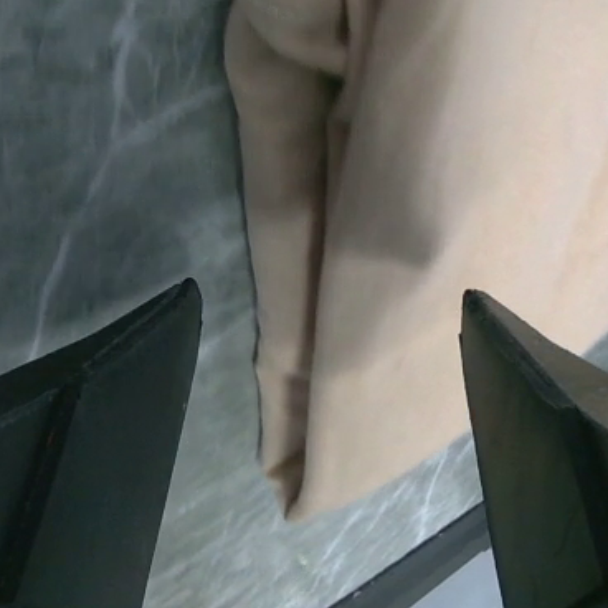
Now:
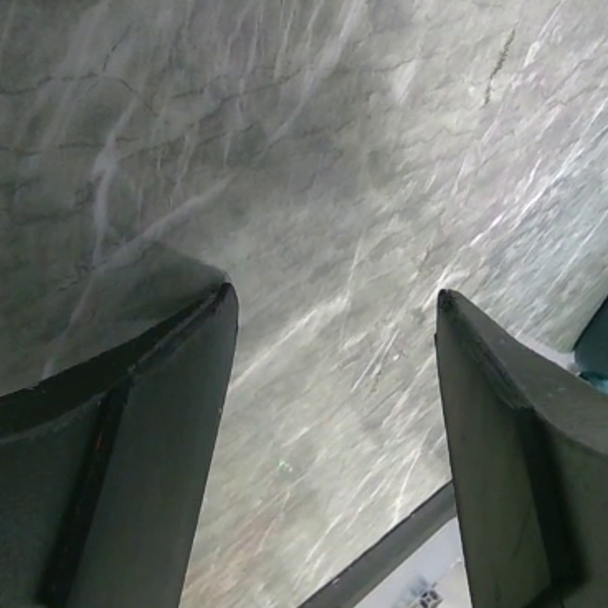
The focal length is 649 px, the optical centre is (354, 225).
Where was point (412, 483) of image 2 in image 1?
[438, 492]
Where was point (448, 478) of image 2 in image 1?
[479, 496]
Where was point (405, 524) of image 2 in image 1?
[432, 544]
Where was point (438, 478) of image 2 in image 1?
[468, 494]
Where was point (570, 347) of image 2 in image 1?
out of view
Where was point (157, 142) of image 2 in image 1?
[171, 27]
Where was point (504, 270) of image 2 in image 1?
hidden
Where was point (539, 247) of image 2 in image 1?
hidden
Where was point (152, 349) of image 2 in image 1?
on the gripper
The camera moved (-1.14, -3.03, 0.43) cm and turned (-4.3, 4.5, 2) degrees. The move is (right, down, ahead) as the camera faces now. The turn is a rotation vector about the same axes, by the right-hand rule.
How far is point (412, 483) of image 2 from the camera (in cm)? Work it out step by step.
Match in image 1: (438, 492)
Lens distortion: small
Without the rotation = (438, 492) rotated by (4.3, -4.5, -2) degrees = (393, 433)
Shift in y = 433 - 483 = -50 px
Pixels from centre = 433 - 225 = 208 px
Depth = (focal length * move down - pixels from centre * move ahead) / shift = (649 * (-3.03) - 208 * 0.43) / (-50) = (-1966.47 - 89.44) / (-50) = -2055.91 / (-50) = 41.1 cm
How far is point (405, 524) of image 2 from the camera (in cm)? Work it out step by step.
Match in image 1: (432, 544)
Lens distortion: small
Without the rotation = (432, 544) rotated by (4.3, -4.5, -2) degrees = (389, 482)
Shift in y = 482 - 524 = -42 px
Pixels from centre = 482 - 225 = 257 px
Depth = (focal length * move down - pixels from centre * move ahead) / shift = (649 * (-3.03) - 257 * 0.43) / (-42) = (-1966.47 - 110.51) / (-42) = -2076.98 / (-42) = 49.5 cm
